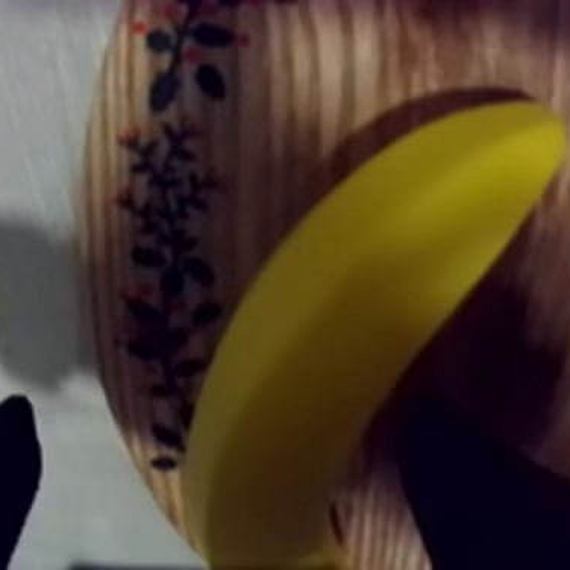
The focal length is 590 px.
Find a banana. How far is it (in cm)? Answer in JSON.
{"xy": [369, 276], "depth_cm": 9.4}
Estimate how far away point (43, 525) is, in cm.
20.4
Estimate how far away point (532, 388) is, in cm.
13.2
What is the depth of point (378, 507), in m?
0.156
